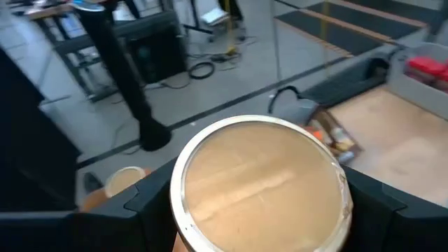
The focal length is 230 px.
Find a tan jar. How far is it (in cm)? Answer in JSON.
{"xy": [260, 183], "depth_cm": 8.8}
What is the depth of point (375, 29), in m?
2.583
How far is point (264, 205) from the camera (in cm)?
8.4
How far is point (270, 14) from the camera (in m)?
3.364
